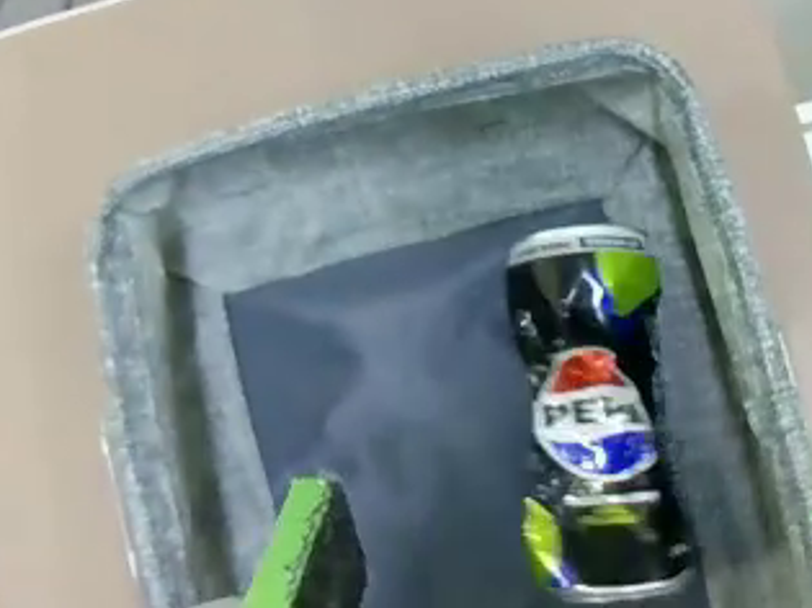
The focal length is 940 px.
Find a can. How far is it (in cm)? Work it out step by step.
Location: (607, 539)
Endpoints: (570, 229), (614, 600)
Size in the image = sqrt((614 - 570)**2 + (600 - 229)**2) = 374 px
Real size ~ 13.2 cm
Distance from the camera = focal length * real size / size in the image = 940 * 13.2 / 374 = 33.2 cm
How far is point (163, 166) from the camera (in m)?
0.33
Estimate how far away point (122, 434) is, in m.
0.31
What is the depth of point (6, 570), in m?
0.36
